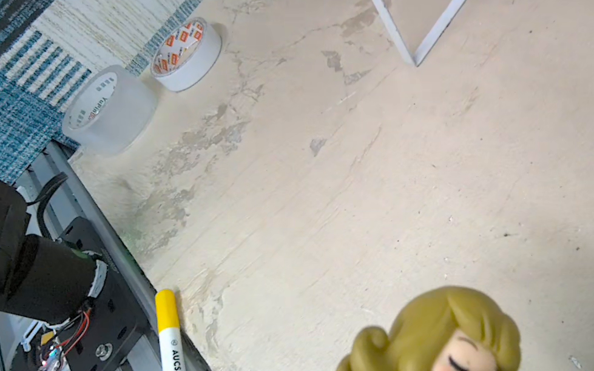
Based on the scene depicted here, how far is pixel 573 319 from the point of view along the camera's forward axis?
0.614 ft

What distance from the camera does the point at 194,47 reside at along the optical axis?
0.55 meters

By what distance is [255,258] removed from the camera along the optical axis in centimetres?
34.6

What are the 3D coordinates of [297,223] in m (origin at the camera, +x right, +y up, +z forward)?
(0.004, -0.028, 0.336)

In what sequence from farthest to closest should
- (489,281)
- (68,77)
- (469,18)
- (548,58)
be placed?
1. (68,77)
2. (469,18)
3. (548,58)
4. (489,281)

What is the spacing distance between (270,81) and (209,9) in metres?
0.23

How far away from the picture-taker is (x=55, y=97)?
0.68 m

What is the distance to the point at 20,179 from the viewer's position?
2.272 ft

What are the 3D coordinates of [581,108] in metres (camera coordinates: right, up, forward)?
(0.184, 0.047, 0.232)

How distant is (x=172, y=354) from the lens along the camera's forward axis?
1.102 feet

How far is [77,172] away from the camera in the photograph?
604 mm

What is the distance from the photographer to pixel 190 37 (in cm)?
56.2

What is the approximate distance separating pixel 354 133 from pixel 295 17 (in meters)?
0.20

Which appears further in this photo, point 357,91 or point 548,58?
point 357,91

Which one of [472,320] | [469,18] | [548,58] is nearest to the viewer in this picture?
[472,320]

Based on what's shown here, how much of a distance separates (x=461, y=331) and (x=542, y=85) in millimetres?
229

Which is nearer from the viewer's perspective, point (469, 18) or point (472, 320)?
point (472, 320)

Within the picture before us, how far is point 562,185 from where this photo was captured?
8.63 inches

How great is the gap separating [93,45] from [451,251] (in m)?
0.62

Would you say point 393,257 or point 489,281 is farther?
point 393,257

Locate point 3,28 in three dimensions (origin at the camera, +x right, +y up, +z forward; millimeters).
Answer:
(-355, 186, 626)

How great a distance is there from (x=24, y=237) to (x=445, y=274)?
348 millimetres

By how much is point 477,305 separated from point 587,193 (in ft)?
0.55
